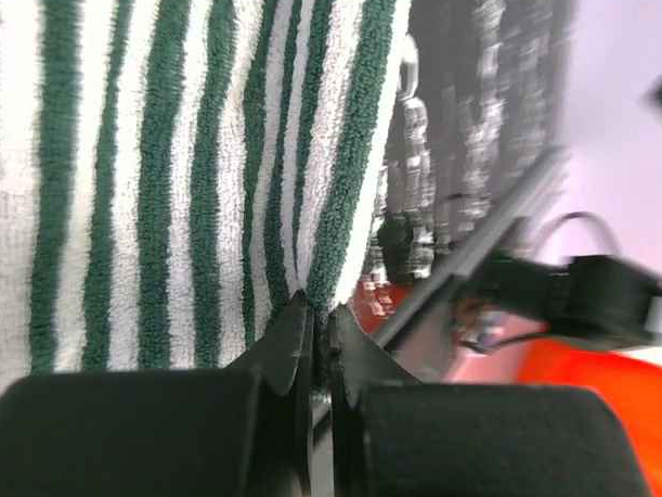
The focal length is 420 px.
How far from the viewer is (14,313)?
11.7 cm

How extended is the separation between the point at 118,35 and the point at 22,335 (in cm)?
9.1

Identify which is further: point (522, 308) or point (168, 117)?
point (522, 308)

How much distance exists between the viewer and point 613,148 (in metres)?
0.596

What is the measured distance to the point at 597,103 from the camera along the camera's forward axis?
1.898 ft

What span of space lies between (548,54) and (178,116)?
0.478 meters

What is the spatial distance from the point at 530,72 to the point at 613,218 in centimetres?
34.0

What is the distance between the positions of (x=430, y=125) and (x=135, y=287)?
0.743ft

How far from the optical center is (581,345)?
1.308 feet

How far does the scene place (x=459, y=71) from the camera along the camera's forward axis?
31.0cm

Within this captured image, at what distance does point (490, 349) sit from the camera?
503 mm

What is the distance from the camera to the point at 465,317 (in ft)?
1.434

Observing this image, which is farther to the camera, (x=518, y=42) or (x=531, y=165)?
(x=531, y=165)

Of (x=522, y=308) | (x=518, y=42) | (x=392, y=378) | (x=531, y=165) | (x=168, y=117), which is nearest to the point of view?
(x=392, y=378)

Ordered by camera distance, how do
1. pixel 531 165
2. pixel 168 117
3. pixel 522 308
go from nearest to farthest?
pixel 168 117
pixel 522 308
pixel 531 165

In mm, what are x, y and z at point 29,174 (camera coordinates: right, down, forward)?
(-80, -20, 111)

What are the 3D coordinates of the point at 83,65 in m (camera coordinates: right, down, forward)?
(-0.068, -0.050, 0.115)

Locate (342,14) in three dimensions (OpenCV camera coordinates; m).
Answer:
(0.003, -0.065, 0.118)

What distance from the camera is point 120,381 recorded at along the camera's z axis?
3.4 cm

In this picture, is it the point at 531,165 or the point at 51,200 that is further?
the point at 531,165

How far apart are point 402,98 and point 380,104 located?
149 millimetres

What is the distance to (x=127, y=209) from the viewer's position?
133mm
